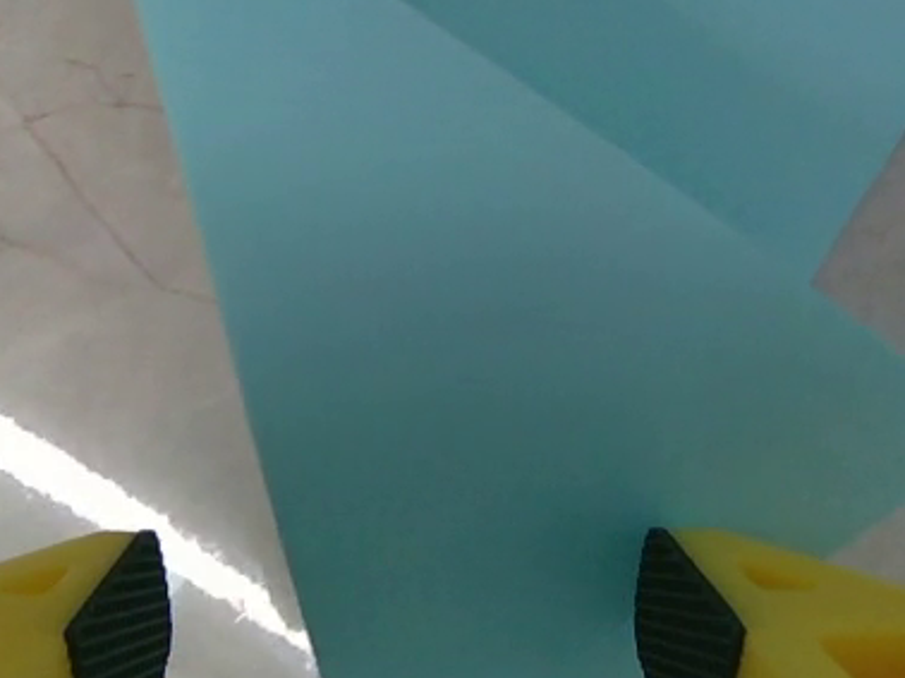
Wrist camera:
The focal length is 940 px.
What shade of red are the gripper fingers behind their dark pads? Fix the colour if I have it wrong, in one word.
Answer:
Yellow
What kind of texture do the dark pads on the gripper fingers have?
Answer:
The dark pads have a ribbed texture of parallel ridges.
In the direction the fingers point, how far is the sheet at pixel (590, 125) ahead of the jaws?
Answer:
Something like 4.2 cm.
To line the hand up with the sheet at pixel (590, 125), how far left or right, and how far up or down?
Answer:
Roughly 2.3 cm to the right and 3.2 cm up.
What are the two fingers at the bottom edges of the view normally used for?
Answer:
They are normally used for gripping and holding objects.
